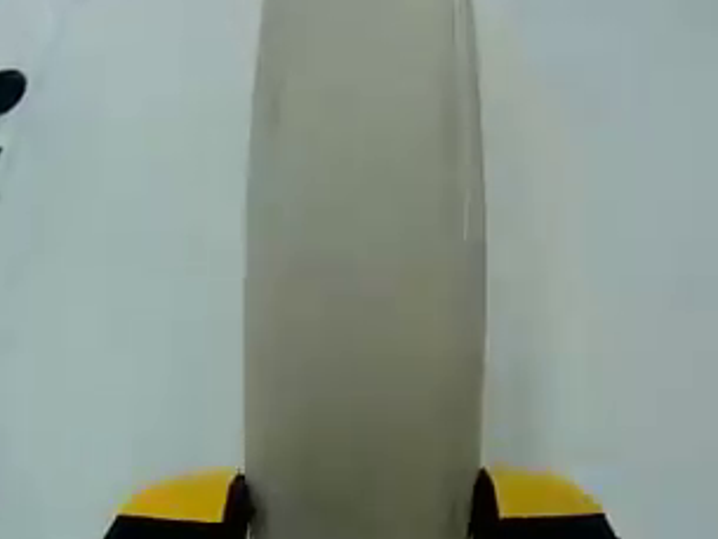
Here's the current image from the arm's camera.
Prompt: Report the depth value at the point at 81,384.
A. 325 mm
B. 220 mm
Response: B

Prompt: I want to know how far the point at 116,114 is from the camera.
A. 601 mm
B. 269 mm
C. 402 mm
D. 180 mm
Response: B

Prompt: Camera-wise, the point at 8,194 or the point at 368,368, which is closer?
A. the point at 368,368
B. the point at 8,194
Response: A

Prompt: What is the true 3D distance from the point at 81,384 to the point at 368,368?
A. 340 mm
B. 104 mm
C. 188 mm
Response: C

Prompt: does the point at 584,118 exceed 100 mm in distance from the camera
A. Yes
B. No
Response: A

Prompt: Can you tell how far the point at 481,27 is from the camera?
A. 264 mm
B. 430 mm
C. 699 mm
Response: A

